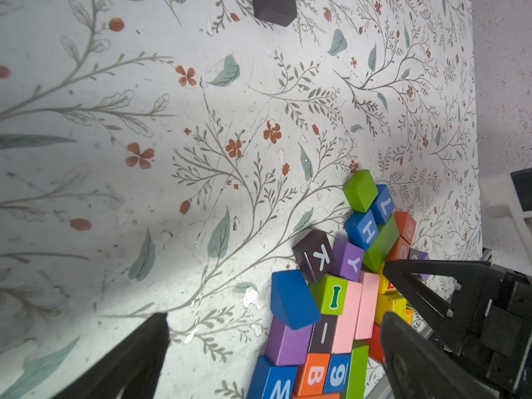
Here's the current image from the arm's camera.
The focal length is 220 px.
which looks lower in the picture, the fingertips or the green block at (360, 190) The fingertips are lower in the picture.
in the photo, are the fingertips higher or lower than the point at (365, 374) The fingertips are higher in the photo.
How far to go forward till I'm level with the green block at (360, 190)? Roughly 14.0 centimetres ahead of the tips.
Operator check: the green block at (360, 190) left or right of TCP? I'd say right.
